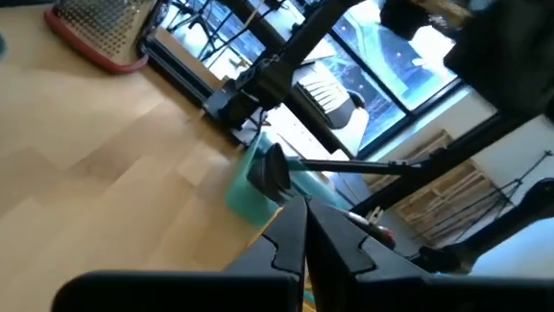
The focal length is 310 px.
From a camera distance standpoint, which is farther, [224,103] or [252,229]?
[224,103]

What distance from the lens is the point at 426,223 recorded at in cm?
370.3

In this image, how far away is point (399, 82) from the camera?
3.432 m

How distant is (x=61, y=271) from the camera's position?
0.995 feet

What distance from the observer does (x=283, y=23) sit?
1.001m

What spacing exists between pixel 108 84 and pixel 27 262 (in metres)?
0.315

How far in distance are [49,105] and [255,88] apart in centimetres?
33.0

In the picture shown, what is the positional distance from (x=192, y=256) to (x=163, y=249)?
0.042m

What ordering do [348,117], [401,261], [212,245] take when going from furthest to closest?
[348,117], [212,245], [401,261]

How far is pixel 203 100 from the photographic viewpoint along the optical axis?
651 mm

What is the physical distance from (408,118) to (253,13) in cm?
308.4

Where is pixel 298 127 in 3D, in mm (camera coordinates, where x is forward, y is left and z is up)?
(961, -65, 89)

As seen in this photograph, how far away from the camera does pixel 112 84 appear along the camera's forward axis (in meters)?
0.518

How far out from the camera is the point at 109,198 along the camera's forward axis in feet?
1.273

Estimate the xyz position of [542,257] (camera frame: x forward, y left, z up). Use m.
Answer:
(2.719, -2.331, -0.892)

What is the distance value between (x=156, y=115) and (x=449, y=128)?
335.9cm

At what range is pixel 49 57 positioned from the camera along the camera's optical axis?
1.498ft

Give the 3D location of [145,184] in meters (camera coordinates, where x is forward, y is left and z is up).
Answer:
(0.440, 0.187, -0.041)

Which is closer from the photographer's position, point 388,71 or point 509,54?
point 509,54

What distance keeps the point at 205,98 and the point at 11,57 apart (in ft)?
1.079

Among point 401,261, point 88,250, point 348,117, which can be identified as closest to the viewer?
point 401,261

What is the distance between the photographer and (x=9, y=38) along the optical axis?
427 millimetres

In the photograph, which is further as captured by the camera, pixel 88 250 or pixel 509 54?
pixel 88 250
